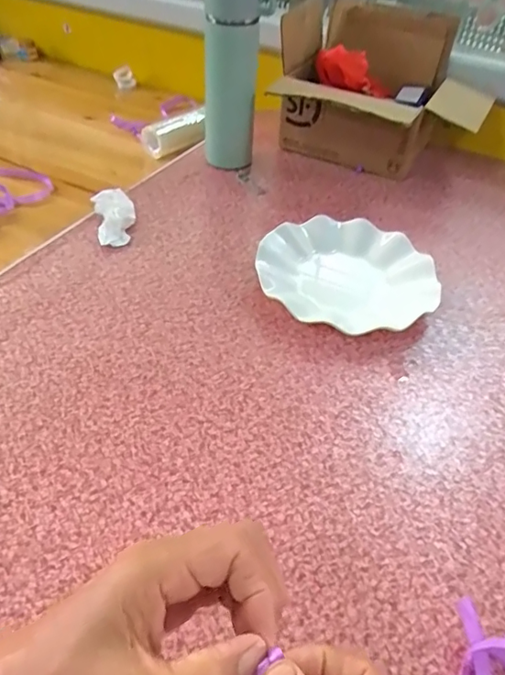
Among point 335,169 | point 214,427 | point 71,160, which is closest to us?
point 214,427

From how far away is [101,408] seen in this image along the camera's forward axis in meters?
0.418

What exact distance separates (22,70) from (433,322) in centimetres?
97.7

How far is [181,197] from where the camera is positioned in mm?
644

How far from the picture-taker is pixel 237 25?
0.577m

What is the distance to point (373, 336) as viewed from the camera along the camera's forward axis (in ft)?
1.602

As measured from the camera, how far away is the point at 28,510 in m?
0.354

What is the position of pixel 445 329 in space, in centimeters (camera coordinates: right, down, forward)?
(19.0, -0.8, 50.5)

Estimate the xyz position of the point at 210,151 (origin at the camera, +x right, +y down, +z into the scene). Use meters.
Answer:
(-0.058, -0.254, 0.696)

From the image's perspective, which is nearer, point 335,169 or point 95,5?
point 335,169

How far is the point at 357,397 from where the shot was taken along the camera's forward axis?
440 mm

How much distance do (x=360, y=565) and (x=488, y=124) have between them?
666 millimetres

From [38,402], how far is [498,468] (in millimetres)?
365

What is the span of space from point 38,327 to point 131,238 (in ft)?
0.507

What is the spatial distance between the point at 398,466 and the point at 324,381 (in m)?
0.095

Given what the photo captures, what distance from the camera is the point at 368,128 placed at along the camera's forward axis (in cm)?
67.8

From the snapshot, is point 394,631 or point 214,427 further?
point 214,427

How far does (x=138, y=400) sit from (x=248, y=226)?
279 millimetres

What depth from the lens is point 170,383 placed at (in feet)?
1.441

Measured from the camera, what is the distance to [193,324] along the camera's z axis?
493 millimetres

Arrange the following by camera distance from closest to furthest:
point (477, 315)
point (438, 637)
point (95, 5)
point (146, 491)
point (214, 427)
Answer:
1. point (438, 637)
2. point (146, 491)
3. point (214, 427)
4. point (477, 315)
5. point (95, 5)

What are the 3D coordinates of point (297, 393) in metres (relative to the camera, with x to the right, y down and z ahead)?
(0.038, 0.047, 0.439)

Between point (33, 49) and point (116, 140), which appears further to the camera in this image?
point (33, 49)
